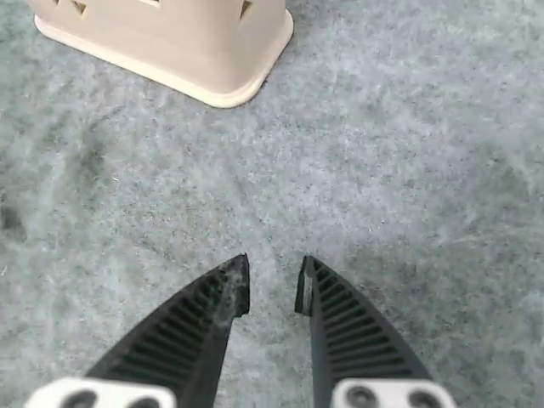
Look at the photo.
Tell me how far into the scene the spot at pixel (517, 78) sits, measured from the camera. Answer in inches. It's roughly 7.6 in from the lens.
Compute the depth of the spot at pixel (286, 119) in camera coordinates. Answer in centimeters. Roughly 19.2 cm from the viewpoint.
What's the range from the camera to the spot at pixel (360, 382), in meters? About 0.076 m.
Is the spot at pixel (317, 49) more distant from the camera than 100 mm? yes
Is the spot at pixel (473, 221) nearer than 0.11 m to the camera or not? no
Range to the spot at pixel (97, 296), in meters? That's 0.163 m.
